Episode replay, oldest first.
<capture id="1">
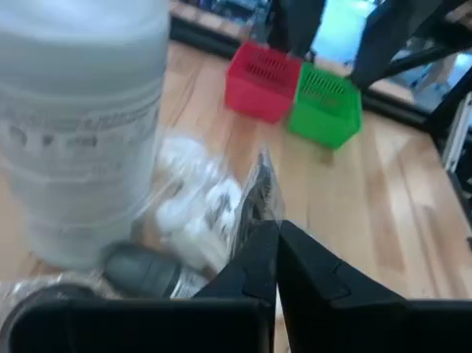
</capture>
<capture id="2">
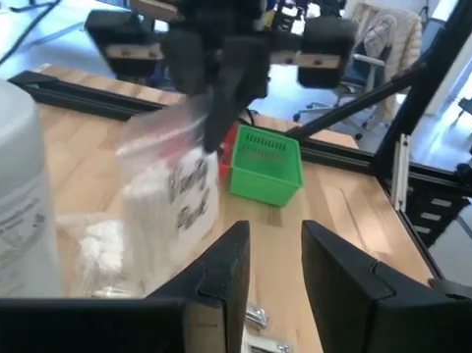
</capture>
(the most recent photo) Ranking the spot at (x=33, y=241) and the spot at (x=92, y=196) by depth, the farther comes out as the spot at (x=92, y=196).
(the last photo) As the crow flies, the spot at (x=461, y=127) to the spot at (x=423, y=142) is 125.2 centimetres.
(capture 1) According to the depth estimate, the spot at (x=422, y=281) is 37.7 centimetres from the camera.
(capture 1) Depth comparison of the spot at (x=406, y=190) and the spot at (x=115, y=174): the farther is the spot at (x=406, y=190).
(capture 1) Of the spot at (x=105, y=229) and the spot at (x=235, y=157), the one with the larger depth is the spot at (x=235, y=157).
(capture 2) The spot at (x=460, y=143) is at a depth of 334.1 centimetres.
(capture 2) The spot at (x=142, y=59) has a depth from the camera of 24.5 centimetres.
